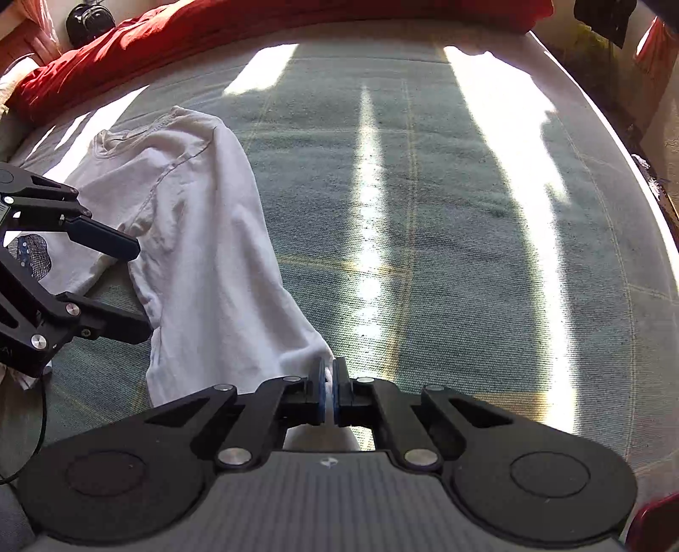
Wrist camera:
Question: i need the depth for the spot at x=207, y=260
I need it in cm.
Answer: 20.4 centimetres.

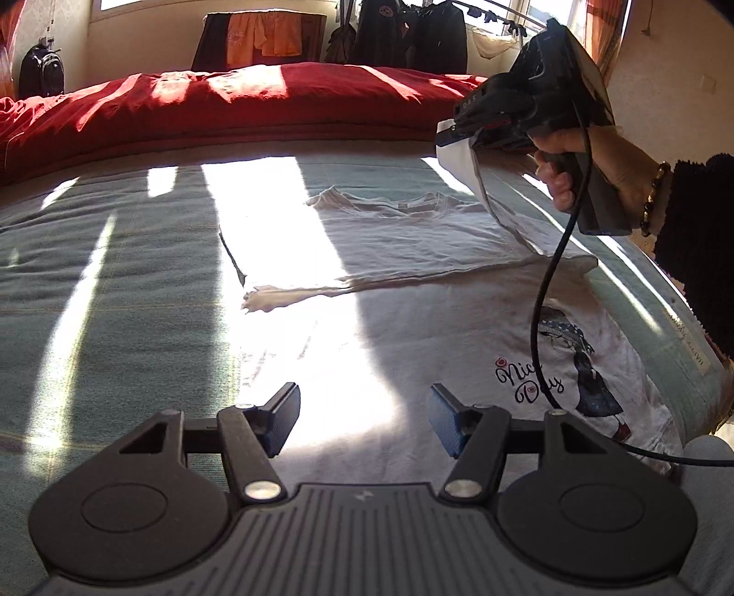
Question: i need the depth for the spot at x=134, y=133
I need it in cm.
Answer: 54.5 centimetres.

